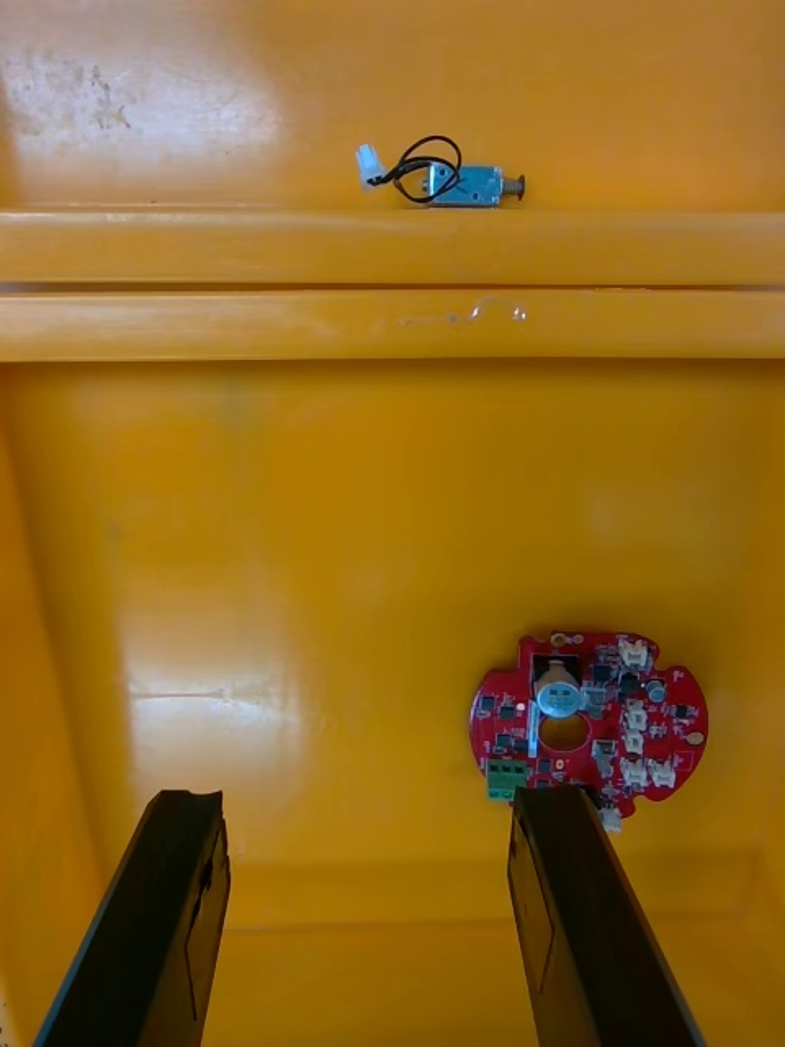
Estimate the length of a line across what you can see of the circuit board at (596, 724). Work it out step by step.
Real size ~ 9.0 cm
Opposite edges: (476, 693), (702, 753)
Size in the image = sqrt((702 - 476)**2 + (753 - 693)**2) = 234 px
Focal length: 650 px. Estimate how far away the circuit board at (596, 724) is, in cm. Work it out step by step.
Distance = focal length * real size / size in the image = 650 * 9.0 / 234 = 25.0 cm
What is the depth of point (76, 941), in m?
0.26
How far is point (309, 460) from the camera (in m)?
0.22
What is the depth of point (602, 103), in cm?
18.4
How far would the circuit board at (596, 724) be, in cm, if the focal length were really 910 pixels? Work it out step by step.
Distance = focal length * real size / size in the image = 910 * 9.0 / 234 = 35.0 cm
